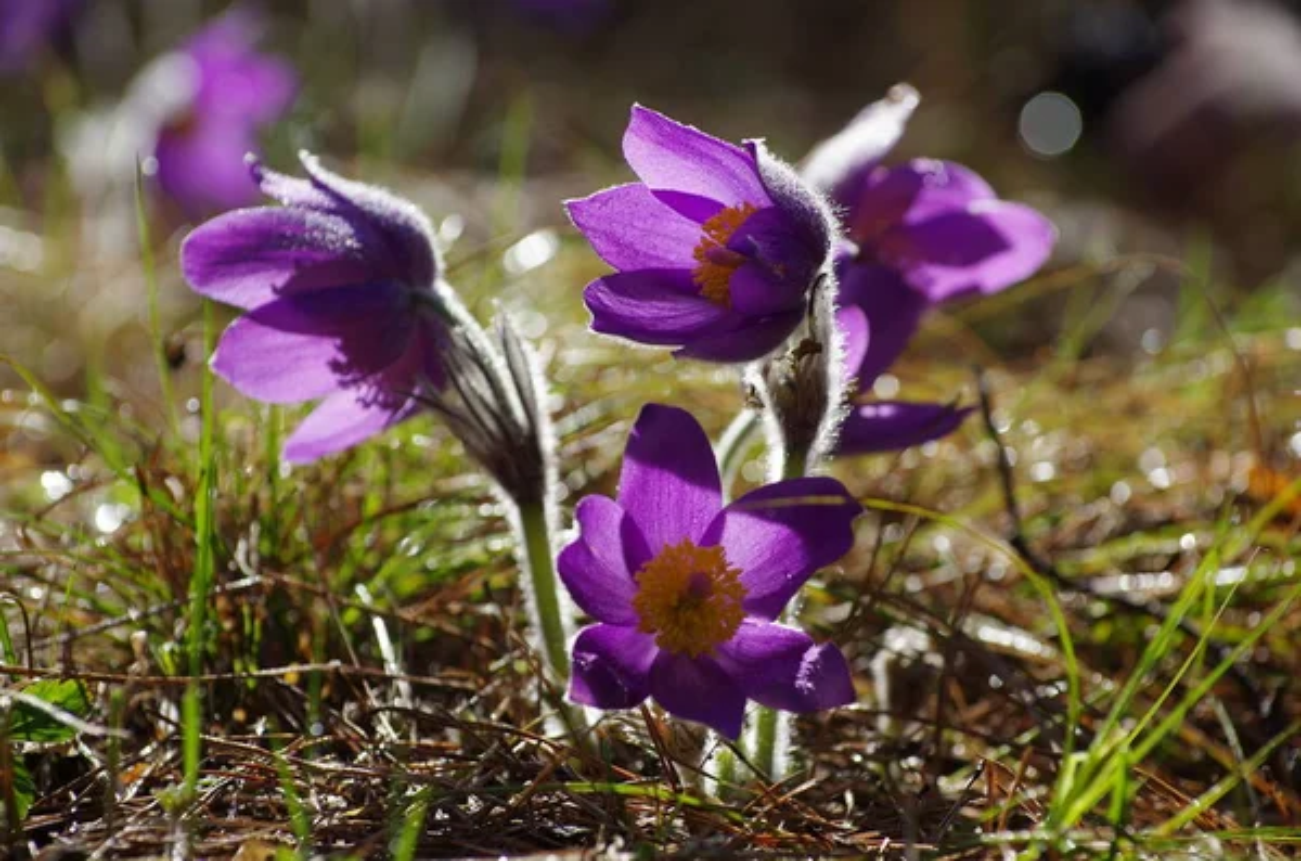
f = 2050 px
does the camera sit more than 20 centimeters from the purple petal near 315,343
yes
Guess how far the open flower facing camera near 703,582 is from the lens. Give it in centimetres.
35.8 centimeters
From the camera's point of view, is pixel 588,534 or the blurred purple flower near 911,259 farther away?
the blurred purple flower near 911,259
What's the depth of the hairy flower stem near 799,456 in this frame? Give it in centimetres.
37.2 centimeters
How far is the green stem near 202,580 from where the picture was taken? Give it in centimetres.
38.1 centimeters
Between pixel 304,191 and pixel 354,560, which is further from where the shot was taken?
pixel 354,560
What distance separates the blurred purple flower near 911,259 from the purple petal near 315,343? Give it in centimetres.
12.5 centimeters
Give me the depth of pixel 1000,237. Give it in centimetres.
42.4 centimeters
